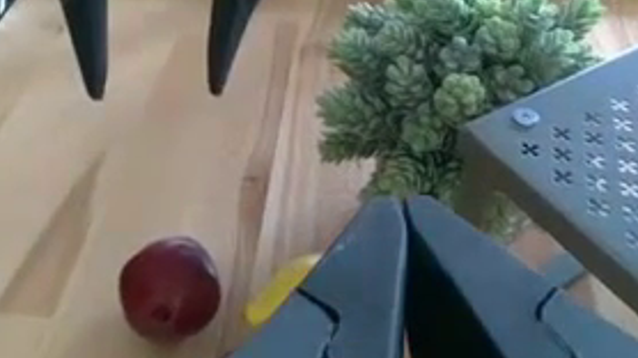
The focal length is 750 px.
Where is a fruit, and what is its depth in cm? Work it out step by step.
Location: (170, 292)
Edges: (121, 305), (217, 273)
Size in the image = sqrt((217 - 121)^2 + (305 - 273)^2) = 101 px
True size: about 4.4 cm
Depth = focal length * true size / size in the image = 750 * 4.4 / 101 = 32.7 cm
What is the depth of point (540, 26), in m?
0.318
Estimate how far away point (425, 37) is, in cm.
32.4
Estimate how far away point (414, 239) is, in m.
0.089
